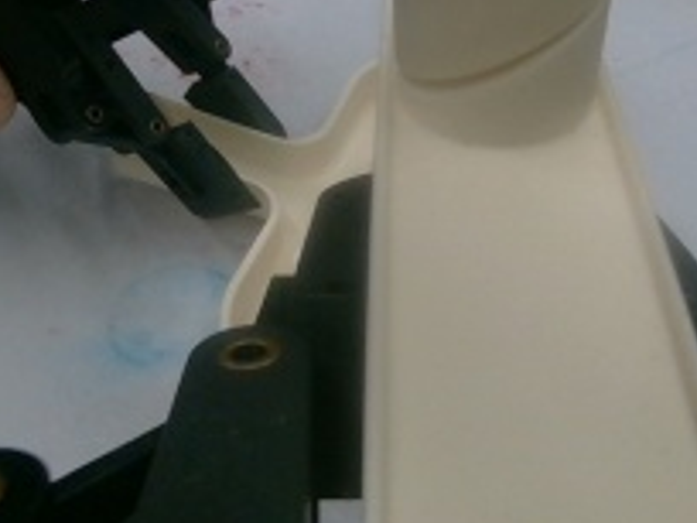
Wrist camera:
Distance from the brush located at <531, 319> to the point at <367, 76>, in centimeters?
25.2 cm
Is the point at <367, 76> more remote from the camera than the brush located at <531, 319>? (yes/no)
yes
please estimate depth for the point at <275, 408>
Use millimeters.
67 mm
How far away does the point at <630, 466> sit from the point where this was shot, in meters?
0.065 m
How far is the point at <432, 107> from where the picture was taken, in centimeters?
10.0 cm
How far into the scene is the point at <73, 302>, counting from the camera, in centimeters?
26.9 cm
